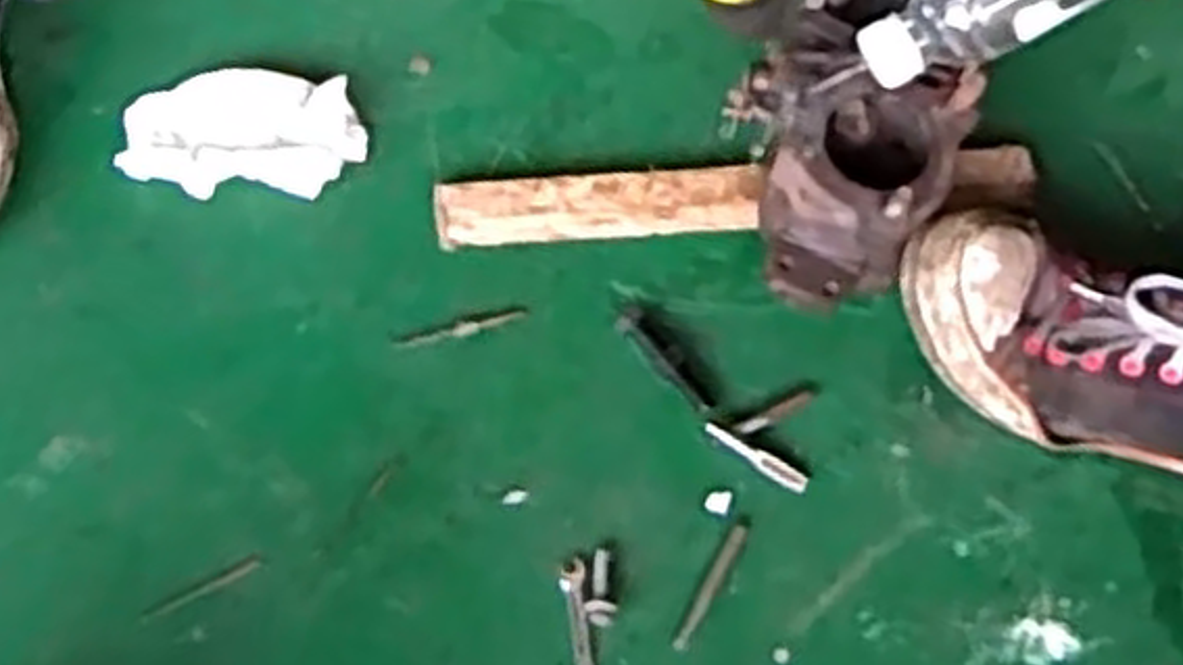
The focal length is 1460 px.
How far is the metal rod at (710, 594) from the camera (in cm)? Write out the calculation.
Edge pixels: (744, 521), (677, 652)
True span ≈ 7.3 cm
Span in the image = √((744 − 677)² + (652 − 521)²) = 147 px
Depth = focal length × true span / span in the image = 1460 × 7.3 / 147 = 72.5 cm
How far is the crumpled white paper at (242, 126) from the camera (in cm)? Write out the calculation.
Edge pixels: (114, 155), (368, 152)
True span ≈ 14.4 cm
Span in the image = √((368 − 114)² + (155 − 152)²) = 254 px
Depth = focal length × true span / span in the image = 1460 × 14.4 / 254 = 82.8 cm
